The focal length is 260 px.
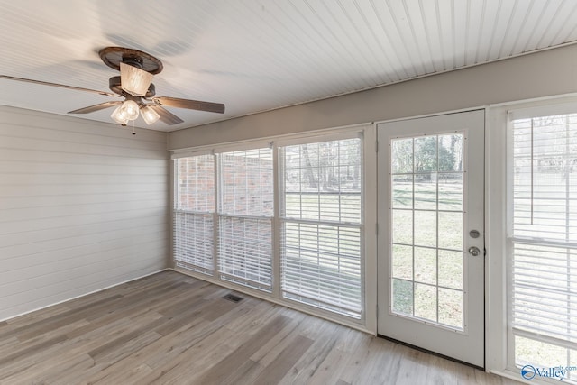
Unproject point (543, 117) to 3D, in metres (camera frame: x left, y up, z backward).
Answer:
(-1.89, 0.56, -1.90)

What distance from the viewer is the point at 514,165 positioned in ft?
6.55

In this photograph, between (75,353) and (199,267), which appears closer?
(75,353)

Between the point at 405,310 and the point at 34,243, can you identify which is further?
the point at 34,243

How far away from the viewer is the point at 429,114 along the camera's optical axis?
229cm

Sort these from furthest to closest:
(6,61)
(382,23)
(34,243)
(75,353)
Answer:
(34,243), (75,353), (6,61), (382,23)

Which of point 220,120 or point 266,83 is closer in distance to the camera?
point 266,83

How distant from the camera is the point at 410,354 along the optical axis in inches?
90.9

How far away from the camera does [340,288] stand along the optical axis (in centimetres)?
282

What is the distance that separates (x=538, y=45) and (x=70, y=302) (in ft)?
18.1

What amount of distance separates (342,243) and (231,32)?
7.20 feet

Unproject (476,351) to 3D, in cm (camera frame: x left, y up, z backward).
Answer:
(-157, -132, -213)

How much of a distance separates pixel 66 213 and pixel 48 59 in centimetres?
227

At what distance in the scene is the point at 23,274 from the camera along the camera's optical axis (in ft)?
10.2

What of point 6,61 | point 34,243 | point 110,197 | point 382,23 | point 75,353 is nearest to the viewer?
point 382,23

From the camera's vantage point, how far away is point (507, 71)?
2.00 meters

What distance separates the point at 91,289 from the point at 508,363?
192 inches

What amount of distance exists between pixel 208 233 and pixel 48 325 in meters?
2.04

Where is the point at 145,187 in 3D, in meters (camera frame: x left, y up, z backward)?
(2.41, 0.09, -4.31)

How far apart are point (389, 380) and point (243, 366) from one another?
1192mm

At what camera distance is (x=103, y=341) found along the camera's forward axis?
2545 mm

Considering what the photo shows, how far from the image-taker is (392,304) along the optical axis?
2516 mm

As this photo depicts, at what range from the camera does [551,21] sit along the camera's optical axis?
5.09ft
